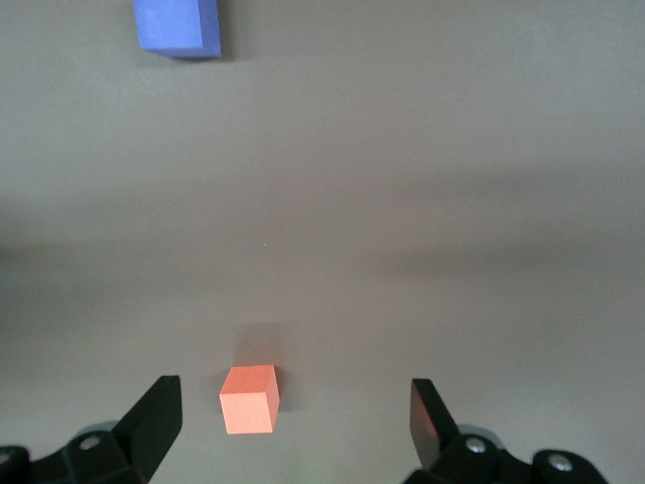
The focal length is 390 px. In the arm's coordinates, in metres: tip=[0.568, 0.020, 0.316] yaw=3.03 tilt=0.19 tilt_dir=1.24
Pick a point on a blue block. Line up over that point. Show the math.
Blue block: at (175, 27)
Spot straight below the gripper: (323, 215)
Offset right in the picture: about -0.132 m
Offset up in the picture: about 0.191 m
Picture right, in the arm's axes = (cos(yaw), sin(yaw)) = (cos(3.03), sin(3.03)) = (-0.994, 0.111)
Picture up, in the arm's axes = (-sin(yaw), cos(yaw)) = (-0.111, -0.994)
Move = offset right * picture right + offset up * picture up = -0.132 * (-0.994, 0.111) + 0.191 * (-0.111, -0.994) = (0.110, -0.205) m
New position = tip + move = (0.568, 0.020) + (0.110, -0.205) = (0.678, -0.185) m
Length of the move = sqrt(0.110^2 + (-0.205)^2) = 0.233 m
Already lined up (within 0.02 m)? 0.233 >= 0.02, so no
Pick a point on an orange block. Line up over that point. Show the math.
Orange block: at (249, 397)
Spot straight below the gripper: (323, 215)
Offset right in the picture: about -0.094 m
Offset up in the picture: about -0.222 m
Picture right, in the arm's axes = (cos(yaw), sin(yaw)) = (cos(3.03), sin(3.03)) = (-0.994, 0.111)
Picture up, in the arm's axes = (-sin(yaw), cos(yaw)) = (-0.111, -0.994)
Move = offset right * picture right + offset up * picture up = -0.094 * (-0.994, 0.111) + (-0.222) * (-0.111, -0.994) = (0.118, 0.210) m
New position = tip + move = (0.568, 0.020) + (0.118, 0.210) = (0.686, 0.230) m
Length of the move = sqrt(0.118^2 + 0.210^2) = 0.241 m
Already lined up (within 0.02 m)? 0.241 >= 0.02, so no
